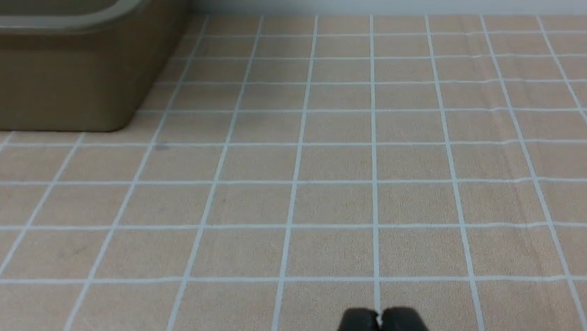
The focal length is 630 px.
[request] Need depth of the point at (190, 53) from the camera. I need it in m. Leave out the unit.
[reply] 0.527
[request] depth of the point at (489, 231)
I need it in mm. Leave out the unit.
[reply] 336
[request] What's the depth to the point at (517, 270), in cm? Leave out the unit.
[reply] 31.1
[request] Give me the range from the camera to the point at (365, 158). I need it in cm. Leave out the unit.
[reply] 39.6
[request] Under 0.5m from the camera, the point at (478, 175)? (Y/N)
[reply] Y
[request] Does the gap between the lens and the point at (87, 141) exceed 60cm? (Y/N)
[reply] N
